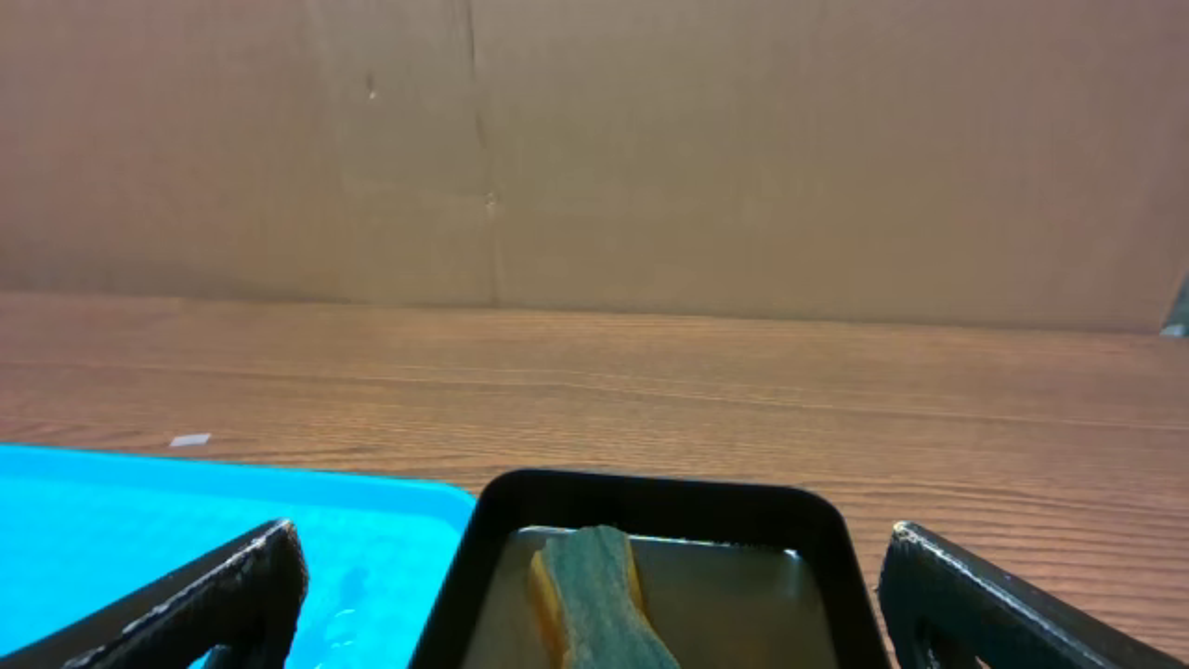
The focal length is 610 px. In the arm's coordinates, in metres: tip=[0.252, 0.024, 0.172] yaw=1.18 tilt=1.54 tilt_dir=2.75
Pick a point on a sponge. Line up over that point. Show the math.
Sponge: pixel (595, 595)
Going straight down, the gripper lands: below the picture
Offset right in the picture ≈ 0.002 m
Offset up in the picture ≈ 0.122 m
Picture right, in the arm's axes = (cos(yaw), sin(yaw)) = (cos(1.18), sin(1.18)) = (0.381, 0.925)
Picture up, in the arm's axes = (-sin(yaw), cos(yaw)) = (-0.925, 0.381)
Move = offset right × picture right + offset up × picture up = 0.002 × (0.381, 0.925) + 0.122 × (-0.925, 0.381) = (-0.112, 0.048) m
New position = tip + move = (0.252, 0.024) + (-0.112, 0.048) = (0.140, 0.072) m
Distance to move = √((-0.112)² + 0.048²) = 0.122 m
Already lined up (within 0.02 m)? 0.122 ≥ 0.02, so no
